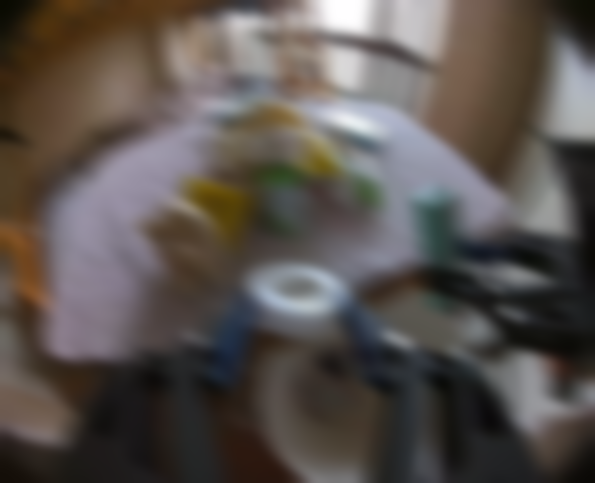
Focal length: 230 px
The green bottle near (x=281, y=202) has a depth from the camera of 19 centimeters.
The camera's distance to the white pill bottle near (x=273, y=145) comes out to 16 centimeters.
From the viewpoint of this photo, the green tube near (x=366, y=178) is 22 centimeters away.
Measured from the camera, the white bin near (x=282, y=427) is 19 centimeters away.
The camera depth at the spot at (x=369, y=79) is 162 centimeters.
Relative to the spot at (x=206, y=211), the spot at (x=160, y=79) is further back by 144 centimeters.
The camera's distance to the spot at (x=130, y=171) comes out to 29 centimeters.
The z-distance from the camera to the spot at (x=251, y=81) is 157 centimeters.
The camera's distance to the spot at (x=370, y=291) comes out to 19 centimeters.
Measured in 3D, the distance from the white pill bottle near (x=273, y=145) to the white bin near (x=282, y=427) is 27 centimeters.
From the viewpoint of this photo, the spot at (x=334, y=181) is 21 centimeters away.
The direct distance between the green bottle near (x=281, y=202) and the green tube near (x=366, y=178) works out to 9 centimeters.
